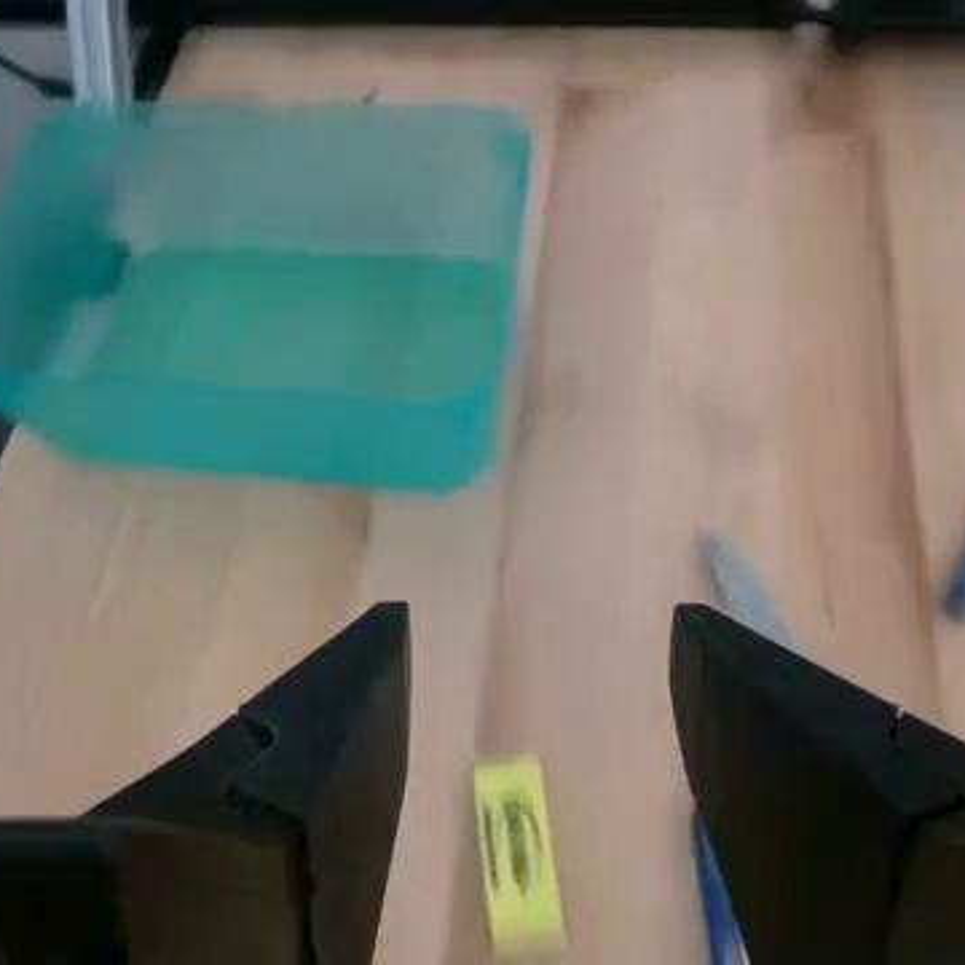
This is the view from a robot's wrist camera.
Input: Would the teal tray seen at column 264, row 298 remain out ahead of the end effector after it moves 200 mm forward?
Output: Yep
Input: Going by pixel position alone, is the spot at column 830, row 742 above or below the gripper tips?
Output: Below
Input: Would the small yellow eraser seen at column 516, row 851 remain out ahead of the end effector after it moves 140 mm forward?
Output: Nope
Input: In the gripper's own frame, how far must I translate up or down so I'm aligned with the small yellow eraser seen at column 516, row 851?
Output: 129 mm down
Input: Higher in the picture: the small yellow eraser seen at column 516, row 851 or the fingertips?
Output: The fingertips
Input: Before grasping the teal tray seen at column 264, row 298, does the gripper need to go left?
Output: Yep
